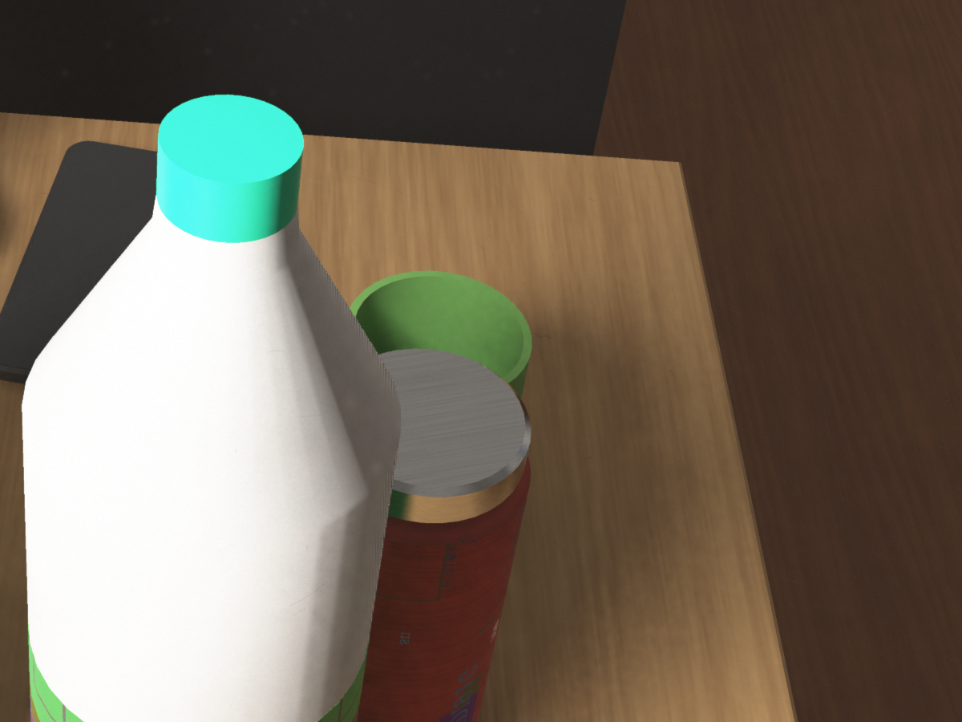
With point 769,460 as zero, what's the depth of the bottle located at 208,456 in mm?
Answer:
roughly -1353 millimeters
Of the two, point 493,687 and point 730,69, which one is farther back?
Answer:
point 730,69
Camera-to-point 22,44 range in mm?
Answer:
roughly 1164 millimeters
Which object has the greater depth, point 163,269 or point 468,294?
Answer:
point 468,294
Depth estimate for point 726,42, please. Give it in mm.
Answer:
roughly 2269 millimeters
